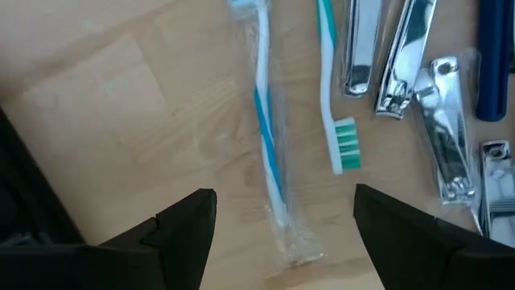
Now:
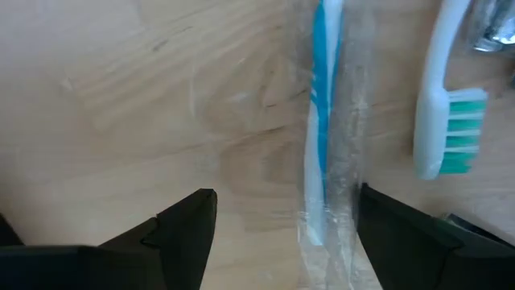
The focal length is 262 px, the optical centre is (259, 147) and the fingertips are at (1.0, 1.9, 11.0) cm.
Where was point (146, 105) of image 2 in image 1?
[168, 146]
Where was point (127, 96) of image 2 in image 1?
[157, 142]
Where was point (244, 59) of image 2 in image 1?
[222, 114]
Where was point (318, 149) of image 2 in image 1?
[269, 163]
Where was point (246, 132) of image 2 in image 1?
[230, 156]
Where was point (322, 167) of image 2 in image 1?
[274, 175]
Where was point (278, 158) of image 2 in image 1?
[251, 171]
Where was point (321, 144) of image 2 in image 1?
[271, 160]
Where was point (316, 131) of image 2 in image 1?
[266, 153]
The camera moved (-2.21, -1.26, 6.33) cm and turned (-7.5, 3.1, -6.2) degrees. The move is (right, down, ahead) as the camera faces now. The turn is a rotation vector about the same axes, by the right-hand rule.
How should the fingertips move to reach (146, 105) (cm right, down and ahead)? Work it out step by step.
In image 1: (168, 146)
Lens distortion: small
With the camera's turn undone = (168, 146) rotated by (7.5, -3.1, 6.2) degrees = (153, 100)
Disparity in x = 153 - 146 = 7 px, too small to triangulate
Depth by eye: about 10.7 cm
Right of the camera = (x - centre x) * depth / focal length = (146 - 259) * 10.7 / 262 = -4.6 cm
Down from the camera = (y - centre y) * depth / focal length = (105 - 147) * 10.7 / 262 = -1.7 cm
From the fingertips = (right, down, depth) - fingertips = (-4.6, -1.7, 10.7) - (1.0, 1.9, 11.0) = (-5.6, -3.6, -0.3) cm
Would the fingertips close on that exact spot? no
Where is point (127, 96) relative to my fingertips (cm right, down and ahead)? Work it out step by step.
In image 1: (157, 142)
Lens distortion: small
With the camera's turn undone = (157, 142) rotated by (7.5, -3.1, 6.2) degrees = (142, 95)
Disparity in x = 142 - 127 = 15 px
Pixels from centre = 142 - 259 = -117 px
Depth = (focal length * move right - pixels from centre * move ahead) / disparity = (262 * (-2.21) - (-117) * 6.33) / 15 = (-579.02 - (-740.61)) / 15 = 161.59 / 15 = 10.8 cm
Right of the camera = (x - centre x) * depth / focal length = (127 - 259) * 10.8 / 262 = -5.4 cm
Down from the camera = (y - centre y) * depth / focal length = (96 - 147) * 10.8 / 262 = -2.1 cm
From the fingertips = (right, down, depth) - fingertips = (-5.4, -2.1, 10.8) - (1.0, 1.9, 11.0) = (-6.4, -4.0, -0.2) cm
Would the fingertips close on that exact spot? no
